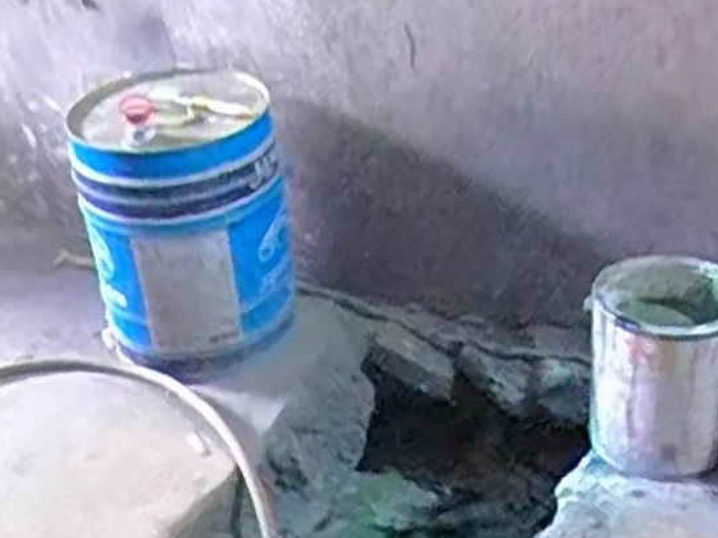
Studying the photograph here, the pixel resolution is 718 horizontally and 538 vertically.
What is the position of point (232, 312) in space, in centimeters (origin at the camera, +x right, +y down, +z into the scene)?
(-16.0, 5.6, 132.4)

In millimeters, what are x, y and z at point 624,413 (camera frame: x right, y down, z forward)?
(299, 163, 1171)

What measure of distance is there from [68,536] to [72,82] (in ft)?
2.543

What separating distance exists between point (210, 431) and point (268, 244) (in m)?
0.257

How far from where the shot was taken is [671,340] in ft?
3.608

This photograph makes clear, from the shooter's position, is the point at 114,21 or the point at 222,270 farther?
the point at 114,21

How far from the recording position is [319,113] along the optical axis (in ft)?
4.778

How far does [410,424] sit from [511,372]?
0.203m

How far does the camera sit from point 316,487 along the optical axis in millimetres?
1408

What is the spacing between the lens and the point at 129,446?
1334 mm

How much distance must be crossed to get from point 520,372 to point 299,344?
0.309 metres

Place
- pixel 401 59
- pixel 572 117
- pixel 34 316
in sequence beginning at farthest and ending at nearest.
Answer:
1. pixel 34 316
2. pixel 401 59
3. pixel 572 117

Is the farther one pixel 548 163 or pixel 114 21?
pixel 114 21

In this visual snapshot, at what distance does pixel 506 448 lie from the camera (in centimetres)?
149.3

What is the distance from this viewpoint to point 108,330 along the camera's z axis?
1.509m

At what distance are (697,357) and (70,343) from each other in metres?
0.878

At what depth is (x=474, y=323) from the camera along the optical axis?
4.785 feet

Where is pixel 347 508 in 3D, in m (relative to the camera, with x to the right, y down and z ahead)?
(-0.016, 0.334, 1.449)

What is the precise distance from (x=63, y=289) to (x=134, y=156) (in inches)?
17.09

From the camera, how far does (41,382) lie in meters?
1.452

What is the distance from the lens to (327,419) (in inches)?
55.89

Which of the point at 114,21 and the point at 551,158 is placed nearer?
the point at 551,158

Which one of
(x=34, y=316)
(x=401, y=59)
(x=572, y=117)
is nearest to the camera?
(x=572, y=117)
